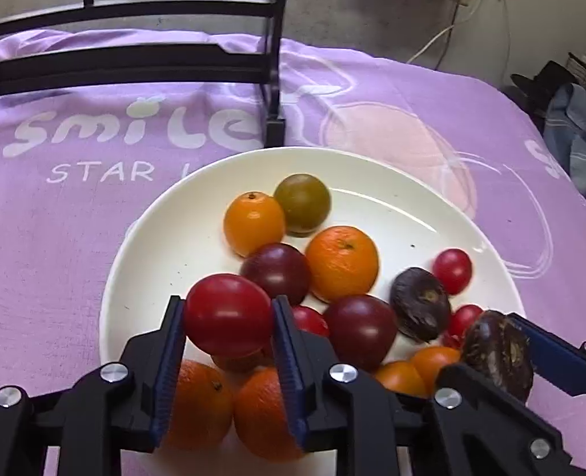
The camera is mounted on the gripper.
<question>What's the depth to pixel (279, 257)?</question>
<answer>0.177 m</answer>
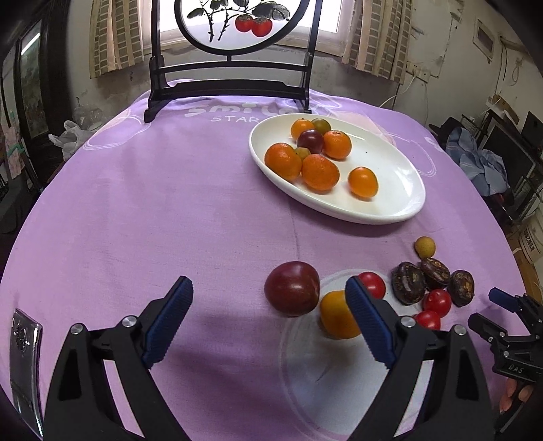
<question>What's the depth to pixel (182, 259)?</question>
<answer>0.173 m</answer>
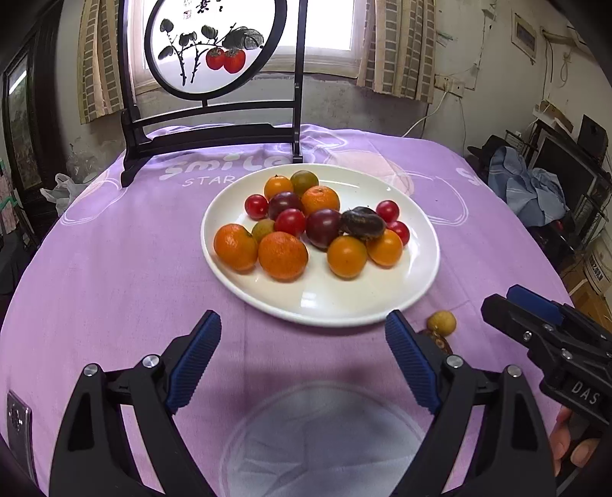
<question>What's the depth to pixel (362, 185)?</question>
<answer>0.322 m</answer>
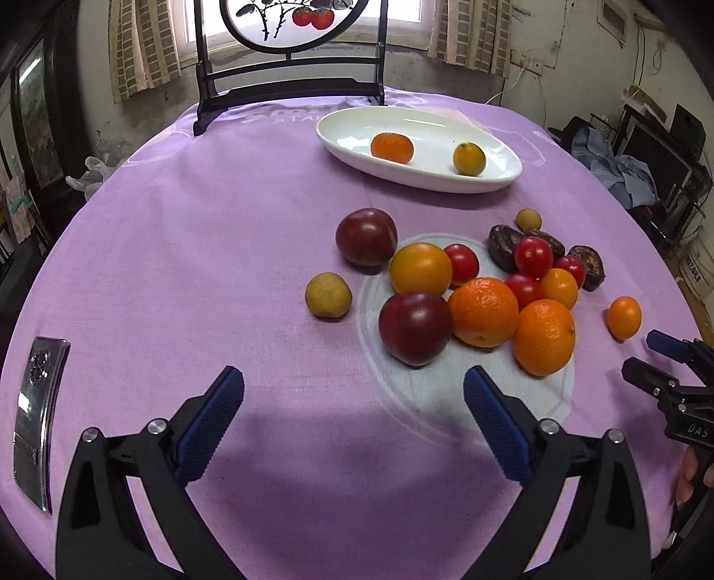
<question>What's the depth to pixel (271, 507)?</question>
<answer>0.098 m</answer>
